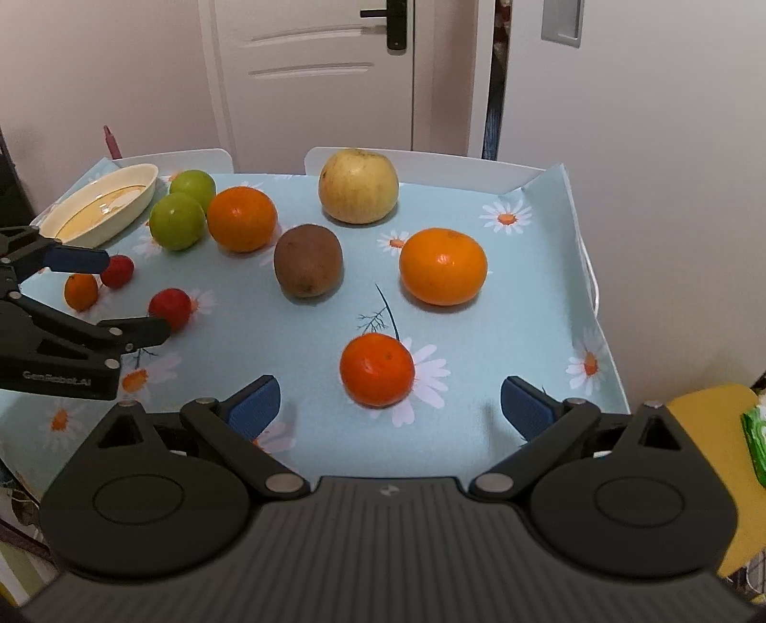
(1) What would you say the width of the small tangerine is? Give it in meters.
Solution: Roughly 0.040 m.
